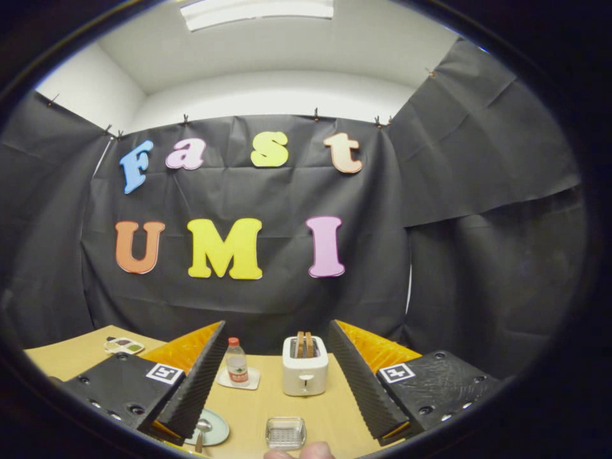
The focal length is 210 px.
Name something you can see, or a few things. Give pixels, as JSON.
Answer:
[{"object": "desk", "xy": [256, 408]}, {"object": "plate", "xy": [215, 430]}, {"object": "wire cutlery holder", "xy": [285, 433]}]

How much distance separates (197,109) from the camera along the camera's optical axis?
38.13 inches

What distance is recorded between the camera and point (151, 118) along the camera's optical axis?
0.953 m

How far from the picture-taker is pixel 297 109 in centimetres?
98.3

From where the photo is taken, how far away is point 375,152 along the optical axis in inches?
35.88

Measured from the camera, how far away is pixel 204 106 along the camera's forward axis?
976 mm

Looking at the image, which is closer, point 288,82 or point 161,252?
point 161,252

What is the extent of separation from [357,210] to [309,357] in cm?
68.8

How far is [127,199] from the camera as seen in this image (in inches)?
31.65

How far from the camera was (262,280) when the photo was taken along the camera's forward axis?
0.838 metres

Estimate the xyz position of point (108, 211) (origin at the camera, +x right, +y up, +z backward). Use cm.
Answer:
(-111.5, 13.2, -75.5)

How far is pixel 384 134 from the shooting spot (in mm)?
913

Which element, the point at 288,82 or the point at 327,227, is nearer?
the point at 327,227

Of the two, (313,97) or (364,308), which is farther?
(313,97)

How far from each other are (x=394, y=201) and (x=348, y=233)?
28.1 centimetres

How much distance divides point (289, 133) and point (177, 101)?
99.1 centimetres

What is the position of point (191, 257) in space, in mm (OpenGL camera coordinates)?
(-513, -147, -819)

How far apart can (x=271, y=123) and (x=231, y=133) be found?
222 mm
